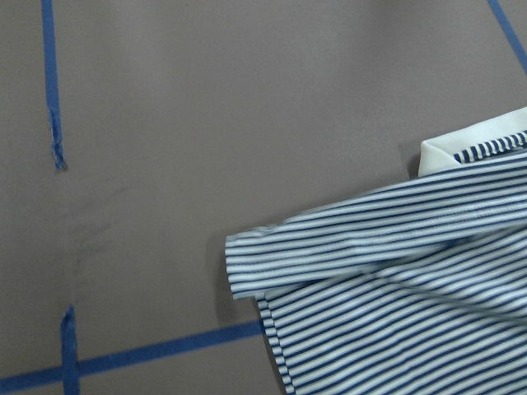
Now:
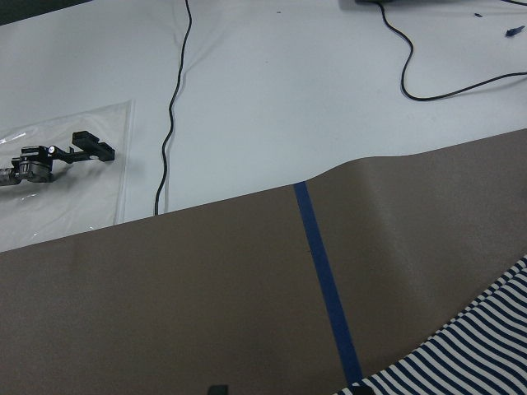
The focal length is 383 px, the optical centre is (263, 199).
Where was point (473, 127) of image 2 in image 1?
out of view
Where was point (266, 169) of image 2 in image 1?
out of view
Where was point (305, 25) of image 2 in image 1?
out of view
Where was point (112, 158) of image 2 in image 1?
out of view
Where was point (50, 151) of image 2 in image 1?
out of view
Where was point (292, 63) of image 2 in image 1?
out of view
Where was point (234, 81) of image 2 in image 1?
out of view
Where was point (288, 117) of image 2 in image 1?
out of view
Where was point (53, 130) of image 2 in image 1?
out of view
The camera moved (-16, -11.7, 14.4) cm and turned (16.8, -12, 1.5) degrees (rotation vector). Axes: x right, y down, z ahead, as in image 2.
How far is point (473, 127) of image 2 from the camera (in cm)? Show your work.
Same point in image 1: out of view, so can't triangulate
Depth ≈ 45.3 cm
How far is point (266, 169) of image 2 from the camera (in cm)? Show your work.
Same point in image 1: out of view, so can't triangulate
Depth ≈ 47.0 cm
